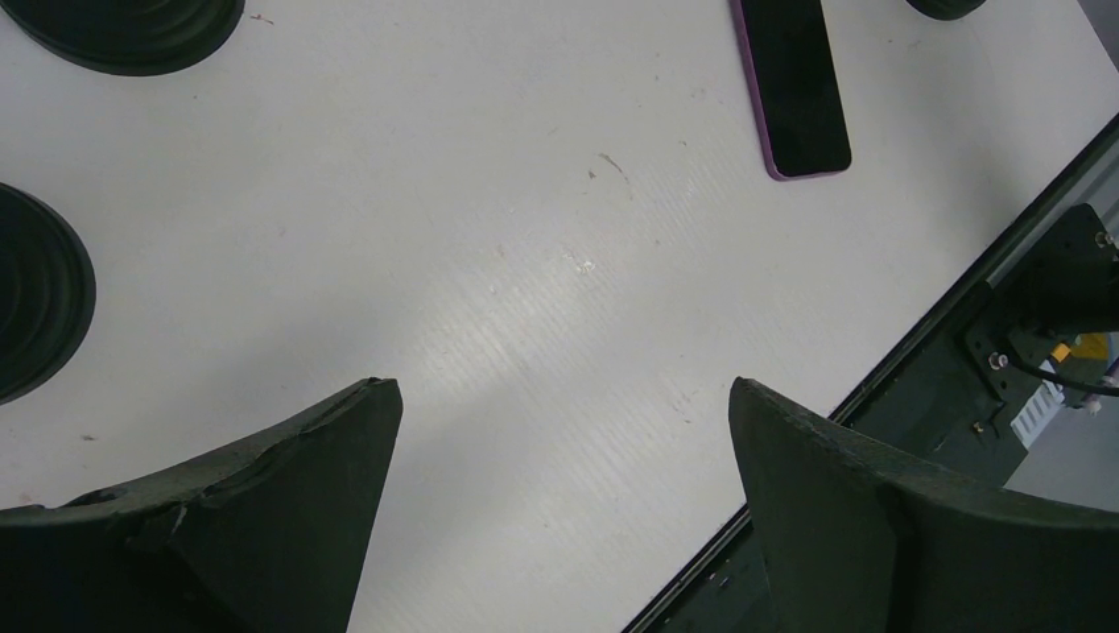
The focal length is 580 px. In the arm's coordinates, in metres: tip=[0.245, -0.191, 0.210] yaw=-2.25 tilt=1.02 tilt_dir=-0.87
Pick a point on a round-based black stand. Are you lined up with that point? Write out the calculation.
Round-based black stand: at (48, 289)
Where the gripper would land if it went straight down: (466, 391)
Gap right in the picture ≈ -0.202 m
Gap up in the picture ≈ 0.048 m
Picture right, in the arm's axes = (cos(yaw), sin(yaw)) = (cos(-2.25), sin(-2.25)) = (-0.628, -0.778)
Picture up, in the arm's axes = (-sin(yaw), cos(yaw)) = (0.778, -0.628)
Move = gap right × picture right + gap up × picture up = -0.202 × (-0.628, -0.778) + 0.048 × (0.778, -0.628) = (0.164, 0.127) m
Goal = tip + move = (0.245, -0.191) + (0.164, 0.127) = (0.409, -0.064) m
Distance to move = √(0.164² + 0.127²) = 0.207 m
Lined up (within 0.02 m)? 0.207 ≥ 0.02, so no
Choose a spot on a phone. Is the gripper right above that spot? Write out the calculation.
Phone: at (783, 32)
Where the gripper would land if it went straight down: (466, 391)
Gap right in the picture ≈ 0.217 m
Gap up in the picture ≈ 0.257 m
Picture right, in the arm's axes = (cos(yaw), sin(yaw)) = (cos(-2.25), sin(-2.25)) = (-0.628, -0.778)
Picture up, in the arm's axes = (-sin(yaw), cos(yaw)) = (0.778, -0.628)
Move = gap right × picture right + gap up × picture up = 0.217 × (-0.628, -0.778) + 0.257 × (0.778, -0.628) = (0.064, -0.330) m
Goal = tip + move = (0.245, -0.191) + (0.064, -0.330) = (0.309, -0.521) m
Distance to move = √(0.064² + (-0.330)²) = 0.336 m
Lined up (within 0.02 m)? 0.336 ≥ 0.02, so no
